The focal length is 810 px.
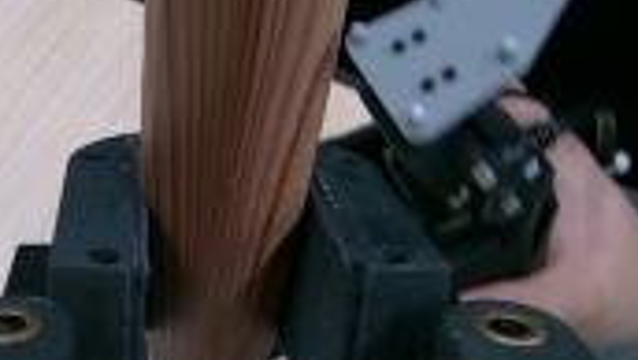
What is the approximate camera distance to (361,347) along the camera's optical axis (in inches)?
3.30

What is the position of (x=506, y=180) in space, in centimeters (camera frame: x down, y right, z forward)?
(0.0, 5.9, 27.9)

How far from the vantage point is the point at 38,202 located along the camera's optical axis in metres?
0.404

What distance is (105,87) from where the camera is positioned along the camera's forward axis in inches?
18.78

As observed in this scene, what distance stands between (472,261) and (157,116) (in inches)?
8.16

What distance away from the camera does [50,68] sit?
47.3cm

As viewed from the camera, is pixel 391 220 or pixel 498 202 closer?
pixel 391 220

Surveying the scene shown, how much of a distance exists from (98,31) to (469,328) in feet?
1.545

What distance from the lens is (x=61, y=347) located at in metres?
0.069

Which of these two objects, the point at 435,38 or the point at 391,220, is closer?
the point at 391,220

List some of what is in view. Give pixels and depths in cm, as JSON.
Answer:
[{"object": "brown wooden handle", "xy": [257, 42], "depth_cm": 7.9}]

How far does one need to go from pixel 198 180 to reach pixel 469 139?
195mm

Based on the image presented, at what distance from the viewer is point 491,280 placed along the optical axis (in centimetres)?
29.3

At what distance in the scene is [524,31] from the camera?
25.4cm

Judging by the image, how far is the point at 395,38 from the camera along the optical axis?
0.269 meters

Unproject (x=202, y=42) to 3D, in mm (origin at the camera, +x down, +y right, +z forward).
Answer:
(-14, -12, 80)

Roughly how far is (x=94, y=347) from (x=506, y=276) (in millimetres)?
234

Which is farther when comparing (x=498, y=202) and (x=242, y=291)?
(x=498, y=202)
